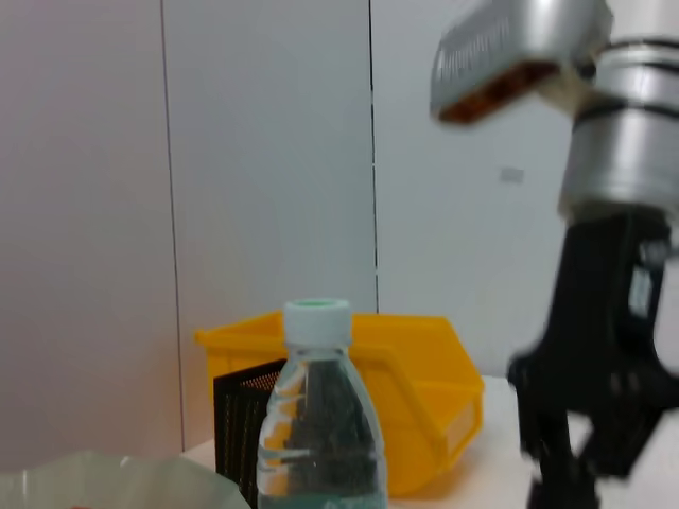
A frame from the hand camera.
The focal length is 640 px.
In camera coordinates, the spot at pixel (172, 494) has a depth of 43 centimetres.
The spot at pixel (348, 148) and the bottle @ (318, 424) sit about 66 centimetres from each other.
The straight-line distance between the spot at pixel (172, 494) and the spot at pixel (44, 66) is 33 centimetres.
From the spot at pixel (358, 332) to the spot at pixel (551, 175) it is 38 centimetres.
distance from the spot at pixel (431, 440) to the spot at pixel (241, 471) is roughly 14 centimetres
The camera is separated from the bottle @ (318, 424) by 29 centimetres.
The spot at pixel (348, 148) has a depth from the camera of 90 centimetres.
Weighing the spot at pixel (551, 175) against the spot at pixel (44, 66) for camera distance, the nearer is the spot at pixel (44, 66).
